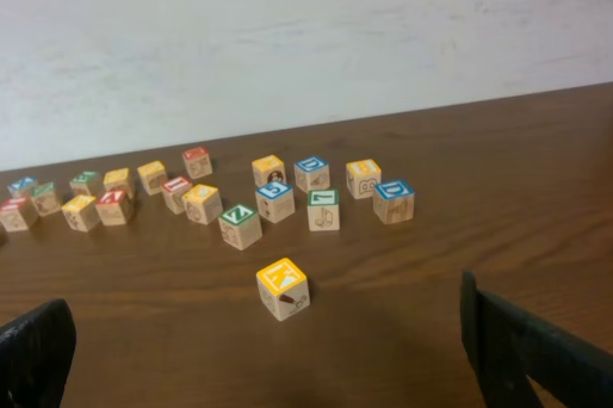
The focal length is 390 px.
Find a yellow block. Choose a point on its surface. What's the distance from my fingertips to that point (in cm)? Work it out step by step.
Where the fingertips would meet: at (260, 333), depth ≈ 9.5 cm
Yellow block: at (282, 276), depth ≈ 30.2 cm
Ahead = object depth - fingertip depth = 30.2 - 9.5 = 20.7 cm
Right of the fingertips ≈ 1.7 cm
Down from the fingertips ≈ 3.1 cm
Straight-line distance = √(ahead² + right² + down²) = √(20.7² + 1.7² + 3.1²) = 21.0 cm
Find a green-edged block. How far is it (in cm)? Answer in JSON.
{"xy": [239, 212], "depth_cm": 38.2}
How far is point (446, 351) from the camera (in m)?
0.26
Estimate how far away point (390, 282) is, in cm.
31.9
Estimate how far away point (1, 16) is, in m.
0.53
